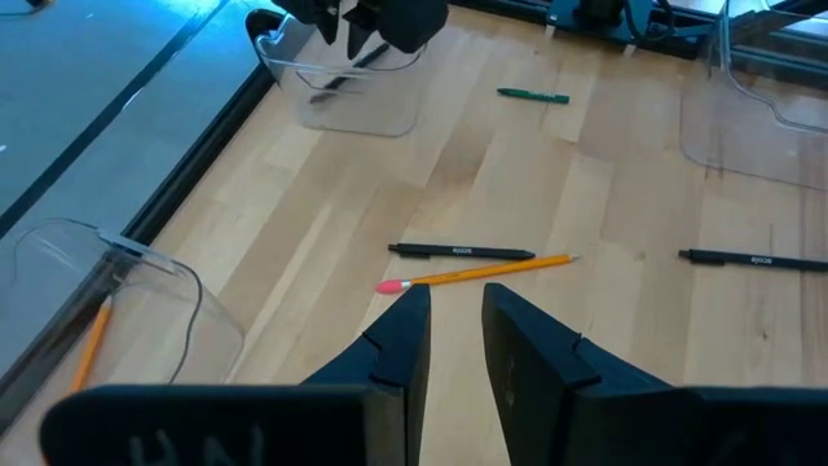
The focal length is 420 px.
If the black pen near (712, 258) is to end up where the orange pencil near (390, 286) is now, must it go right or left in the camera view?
Left.
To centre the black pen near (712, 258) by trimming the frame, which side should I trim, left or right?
Left.
